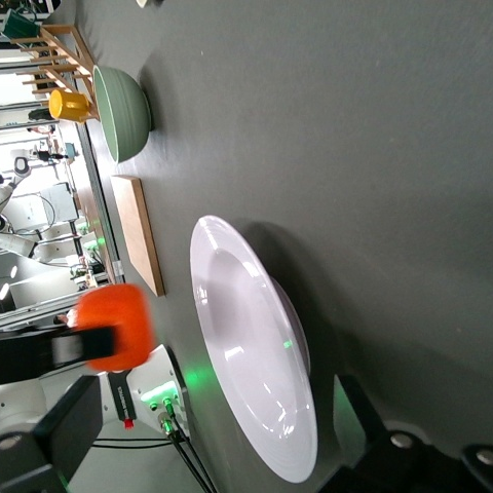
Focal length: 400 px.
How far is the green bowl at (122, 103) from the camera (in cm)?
50.9
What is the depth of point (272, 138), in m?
0.267
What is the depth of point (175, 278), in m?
0.671
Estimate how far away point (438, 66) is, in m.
0.146
